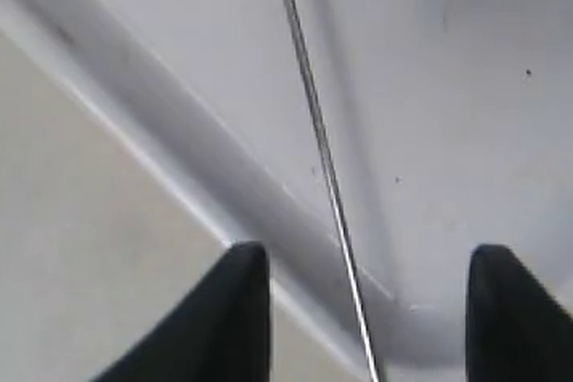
<question>Hey, is the skewer @ (320, 127) within 20 cm of your fingertips right now? Return JSON.</question>
<answer>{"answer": true}</answer>
